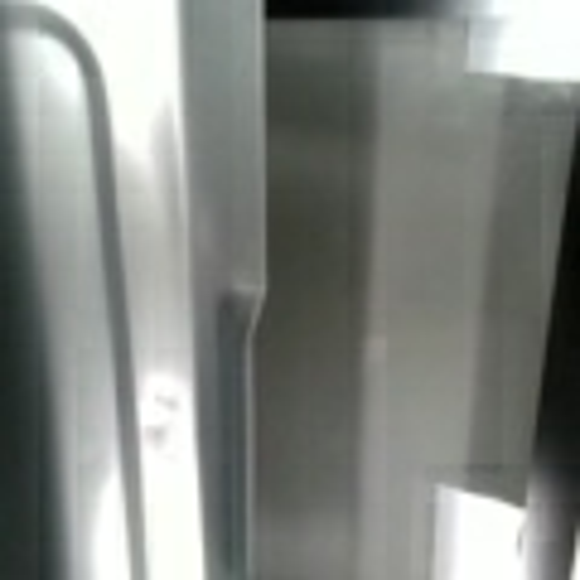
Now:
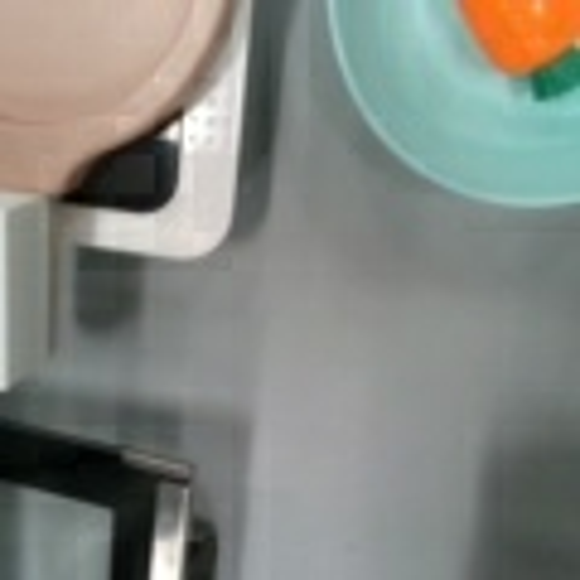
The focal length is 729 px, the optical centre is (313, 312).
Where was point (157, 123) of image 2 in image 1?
out of view
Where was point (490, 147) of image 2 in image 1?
out of view
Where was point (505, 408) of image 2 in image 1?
out of view
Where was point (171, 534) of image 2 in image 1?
out of view
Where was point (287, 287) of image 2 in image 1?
out of view
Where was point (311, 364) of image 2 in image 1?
out of view
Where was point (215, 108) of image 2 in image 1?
out of view
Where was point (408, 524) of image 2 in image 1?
out of view
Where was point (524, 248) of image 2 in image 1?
out of view
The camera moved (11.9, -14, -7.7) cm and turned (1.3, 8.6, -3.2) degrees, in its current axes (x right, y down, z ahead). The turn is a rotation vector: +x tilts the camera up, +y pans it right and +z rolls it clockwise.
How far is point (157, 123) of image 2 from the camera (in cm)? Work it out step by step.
In image 1: out of view, so can't triangulate
Estimated depth ≈ 24.7 cm
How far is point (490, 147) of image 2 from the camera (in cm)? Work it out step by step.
In image 1: out of view, so can't triangulate
Estimated depth ≈ 25.6 cm
